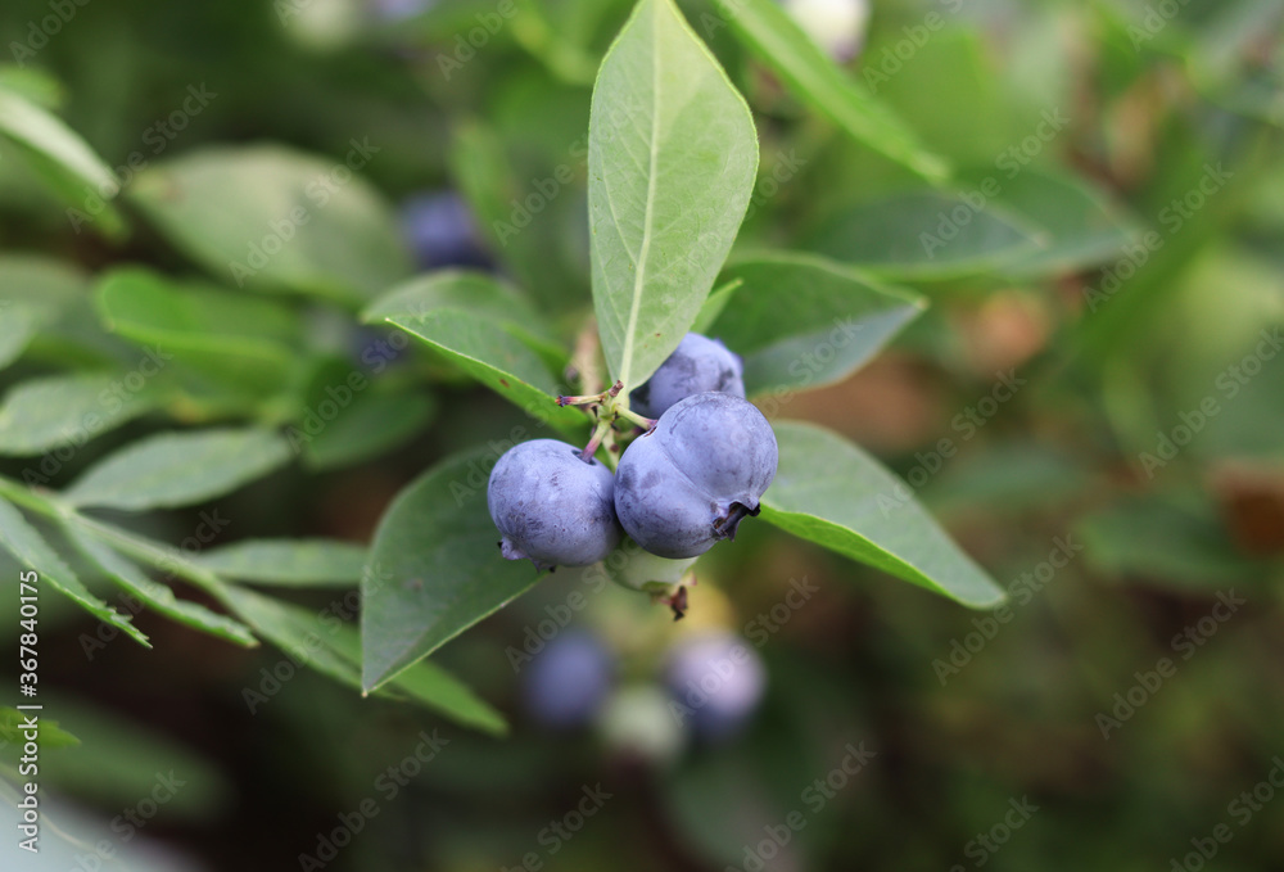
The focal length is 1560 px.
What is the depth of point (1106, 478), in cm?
26.0
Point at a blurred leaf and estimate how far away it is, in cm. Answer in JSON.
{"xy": [276, 218], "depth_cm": 20.4}
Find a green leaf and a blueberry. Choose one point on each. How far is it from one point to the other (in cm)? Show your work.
Green leaf: pixel (344, 650), depth ≈ 15.5 cm
Blueberry: pixel (695, 475), depth ≈ 12.8 cm
Difference across the image ≈ 3.8 cm
Depth difference = 15.5 − 12.8 = 2.7 cm
Total distance = √(difference across the image² + depth difference²) = √(3.8² + 2.7²) = 4.7 cm
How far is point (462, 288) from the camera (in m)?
0.162
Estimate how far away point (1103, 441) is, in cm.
26.0
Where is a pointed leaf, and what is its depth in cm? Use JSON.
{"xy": [867, 514], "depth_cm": 14.9}
